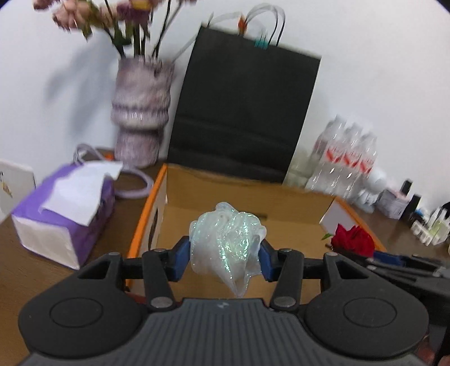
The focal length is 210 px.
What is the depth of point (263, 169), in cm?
44.5
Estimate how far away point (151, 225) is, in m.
0.230
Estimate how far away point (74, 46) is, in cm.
38.6
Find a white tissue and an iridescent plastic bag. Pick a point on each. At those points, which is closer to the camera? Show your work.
White tissue: at (75, 194), depth ~ 19.7 cm
Iridescent plastic bag: at (225, 236), depth ~ 13.0 cm
Comparison: 13.0 < 19.7
Closer to the camera: iridescent plastic bag
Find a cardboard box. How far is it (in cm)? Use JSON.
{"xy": [297, 218], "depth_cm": 38.9}
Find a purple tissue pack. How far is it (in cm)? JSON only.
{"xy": [53, 236], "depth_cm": 16.5}
